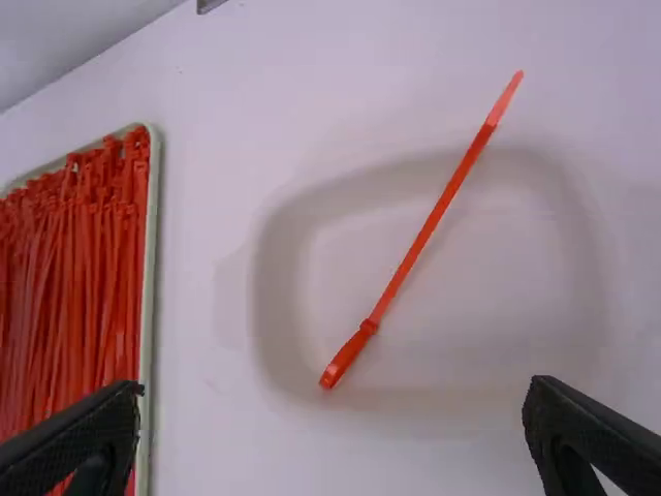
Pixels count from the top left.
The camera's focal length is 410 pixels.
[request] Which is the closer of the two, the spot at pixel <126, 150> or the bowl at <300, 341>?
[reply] The bowl at <300, 341>
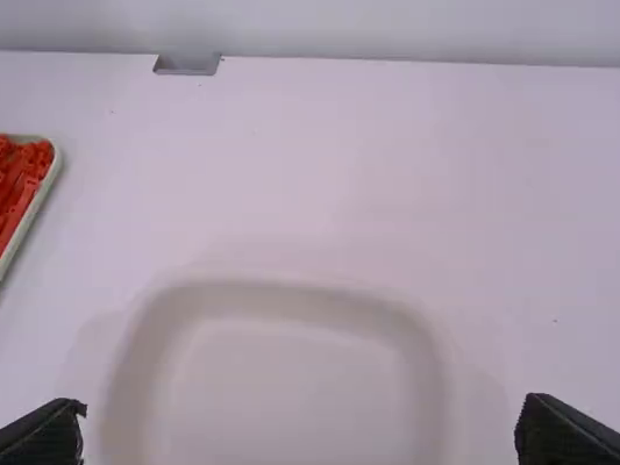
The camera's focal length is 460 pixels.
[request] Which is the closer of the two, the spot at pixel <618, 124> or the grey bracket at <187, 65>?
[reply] The spot at pixel <618, 124>
